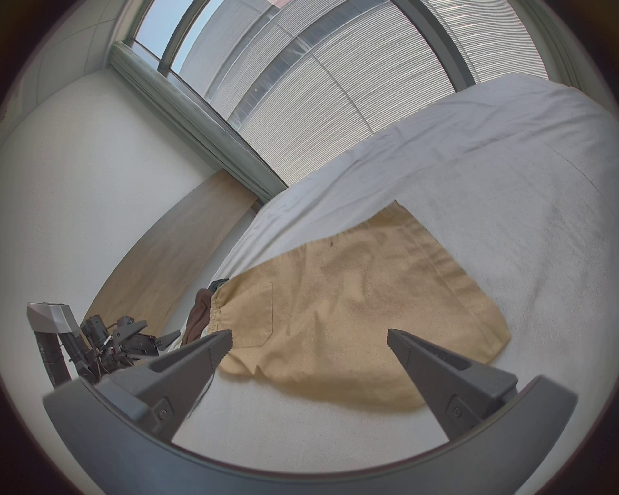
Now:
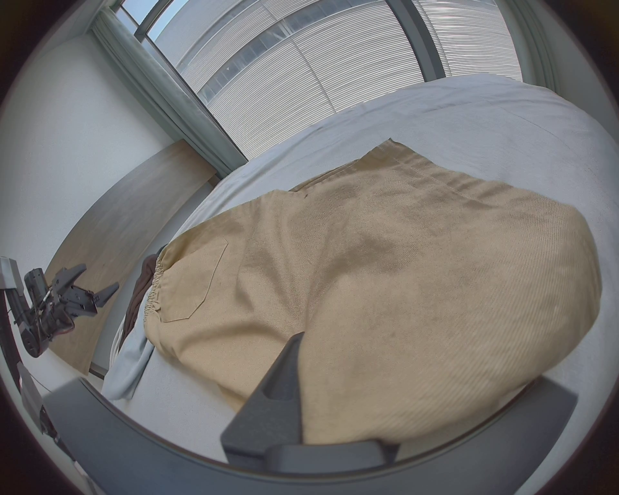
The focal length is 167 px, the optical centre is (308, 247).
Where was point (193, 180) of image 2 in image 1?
[237, 208]
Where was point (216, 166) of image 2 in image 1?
[257, 192]
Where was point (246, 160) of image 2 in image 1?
[283, 186]
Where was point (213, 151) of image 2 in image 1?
[253, 179]
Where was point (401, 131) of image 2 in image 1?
[446, 187]
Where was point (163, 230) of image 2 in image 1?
[212, 257]
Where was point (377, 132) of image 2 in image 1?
[420, 182]
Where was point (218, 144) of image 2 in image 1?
[257, 172]
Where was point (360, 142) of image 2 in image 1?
[403, 197]
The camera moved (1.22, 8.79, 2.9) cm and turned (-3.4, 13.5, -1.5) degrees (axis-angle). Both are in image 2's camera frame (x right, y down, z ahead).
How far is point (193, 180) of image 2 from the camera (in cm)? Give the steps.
In image 1: (237, 208)
Lens distortion: too large to triangulate
Depth by eye ≈ 97.0 cm
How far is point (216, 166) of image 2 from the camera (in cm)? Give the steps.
In image 1: (257, 192)
Lens distortion: too large to triangulate
Depth by eye ≈ 109.5 cm
